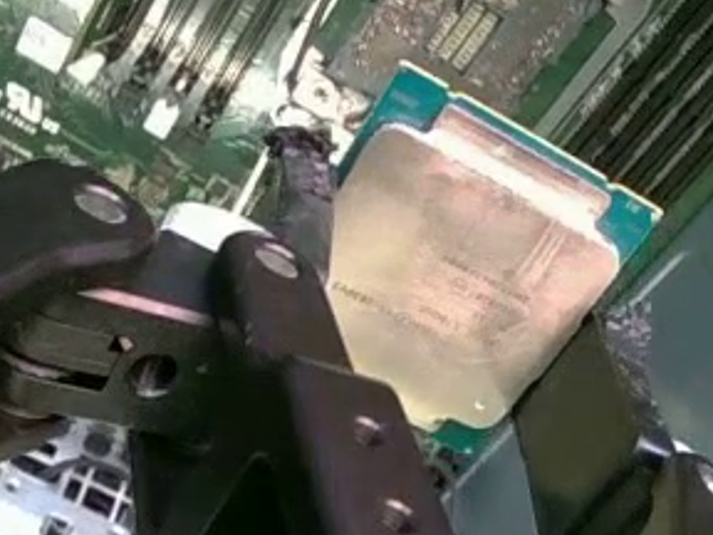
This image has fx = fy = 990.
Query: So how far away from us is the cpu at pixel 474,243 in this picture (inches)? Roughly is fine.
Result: Roughly 6 in.
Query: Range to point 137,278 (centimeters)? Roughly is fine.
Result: Roughly 11 cm.
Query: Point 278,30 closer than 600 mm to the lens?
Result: Yes.
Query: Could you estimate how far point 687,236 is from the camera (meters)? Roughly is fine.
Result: Roughly 0.30 m.
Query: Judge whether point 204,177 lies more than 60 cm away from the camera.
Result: No.
